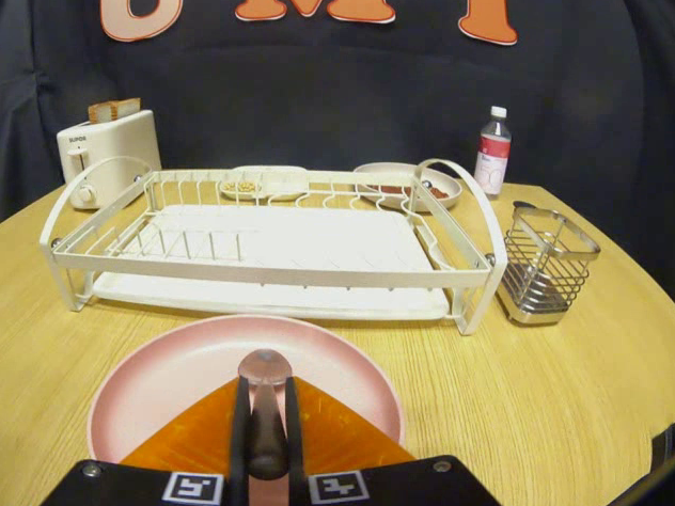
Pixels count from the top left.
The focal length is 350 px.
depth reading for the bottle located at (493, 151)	56.3 centimeters
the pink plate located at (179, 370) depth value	22.6 centimeters
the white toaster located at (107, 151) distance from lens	42.3 centimeters
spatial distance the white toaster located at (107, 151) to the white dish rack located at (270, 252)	32.2 centimeters
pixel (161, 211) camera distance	45.2 centimeters
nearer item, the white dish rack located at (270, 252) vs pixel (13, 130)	the white dish rack located at (270, 252)
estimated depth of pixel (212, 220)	44.3 centimeters
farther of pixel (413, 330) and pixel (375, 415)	pixel (413, 330)
